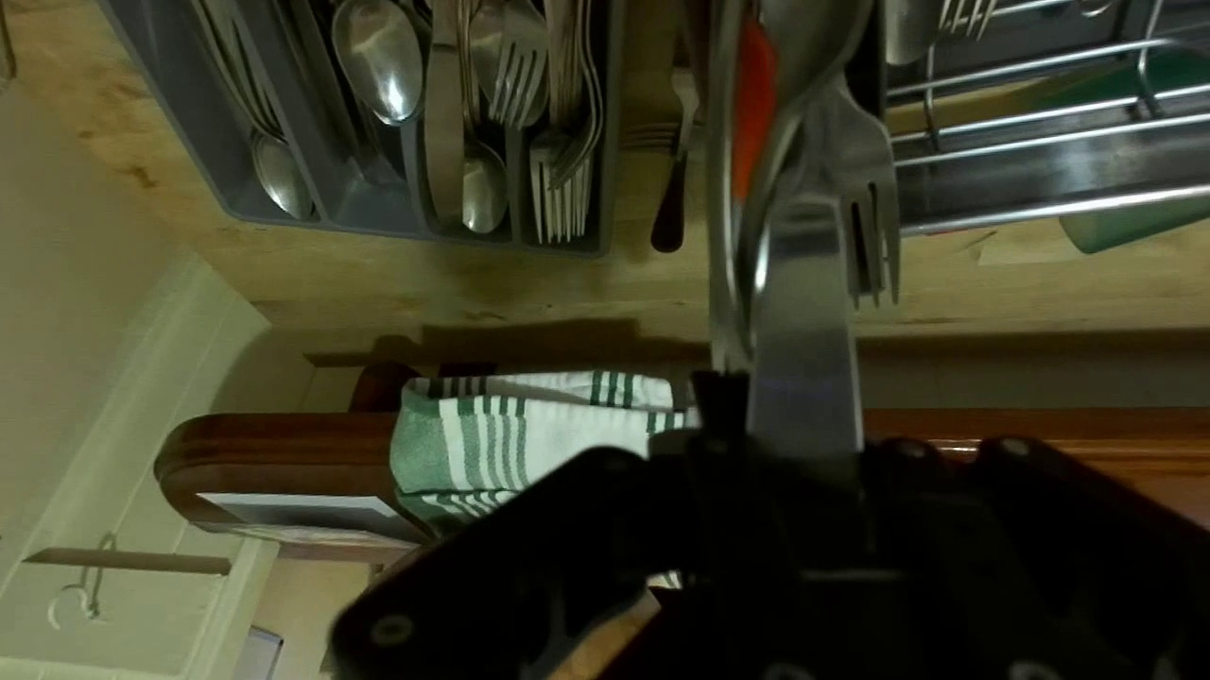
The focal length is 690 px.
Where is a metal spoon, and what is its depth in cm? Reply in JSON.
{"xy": [375, 41], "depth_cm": 34.3}
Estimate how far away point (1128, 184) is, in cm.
29.0
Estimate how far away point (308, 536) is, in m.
0.66
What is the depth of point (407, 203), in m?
0.47
